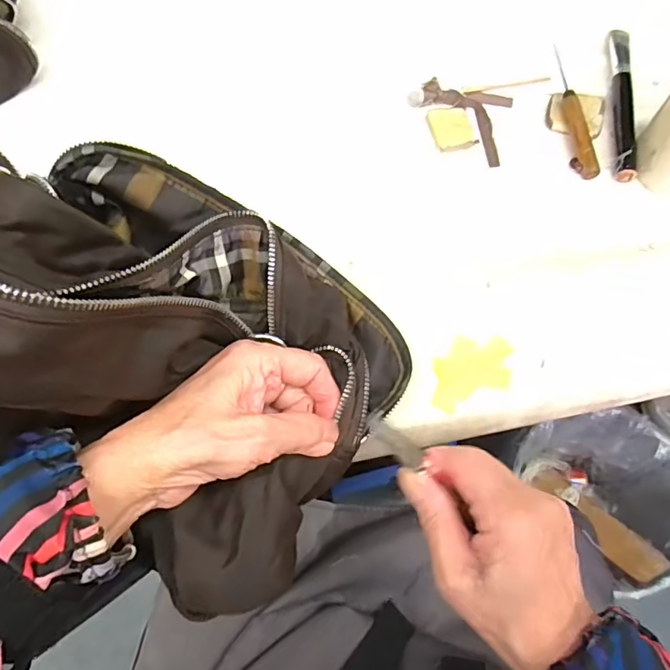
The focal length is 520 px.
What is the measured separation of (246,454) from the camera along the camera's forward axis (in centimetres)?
22.4

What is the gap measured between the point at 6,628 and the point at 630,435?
736 millimetres

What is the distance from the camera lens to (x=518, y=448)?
70.4 centimetres

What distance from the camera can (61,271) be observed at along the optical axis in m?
0.23

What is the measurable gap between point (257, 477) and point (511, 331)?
0.574ft

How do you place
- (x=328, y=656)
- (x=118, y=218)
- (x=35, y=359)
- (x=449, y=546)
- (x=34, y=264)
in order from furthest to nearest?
(x=328, y=656), (x=118, y=218), (x=449, y=546), (x=34, y=264), (x=35, y=359)

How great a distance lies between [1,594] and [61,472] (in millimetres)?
48

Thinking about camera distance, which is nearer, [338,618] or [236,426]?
[236,426]

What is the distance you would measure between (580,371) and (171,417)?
236 mm

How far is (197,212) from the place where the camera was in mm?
273

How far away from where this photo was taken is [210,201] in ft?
0.90

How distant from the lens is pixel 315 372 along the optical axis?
0.27m

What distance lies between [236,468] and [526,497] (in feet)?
0.44

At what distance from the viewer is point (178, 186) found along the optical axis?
26.6 cm

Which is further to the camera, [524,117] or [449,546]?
[524,117]

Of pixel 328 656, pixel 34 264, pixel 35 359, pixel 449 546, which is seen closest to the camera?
pixel 35 359

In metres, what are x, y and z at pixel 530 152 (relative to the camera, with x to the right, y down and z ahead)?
(0.142, -0.133, 0.378)

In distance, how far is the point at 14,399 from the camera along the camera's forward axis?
0.613 ft

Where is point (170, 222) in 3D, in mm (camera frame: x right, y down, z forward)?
(-85, -58, 268)

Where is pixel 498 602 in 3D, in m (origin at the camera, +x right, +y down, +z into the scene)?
(0.073, 0.119, 0.231)

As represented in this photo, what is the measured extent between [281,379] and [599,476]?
705mm

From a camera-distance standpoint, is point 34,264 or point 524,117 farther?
point 524,117

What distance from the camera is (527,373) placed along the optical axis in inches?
12.18
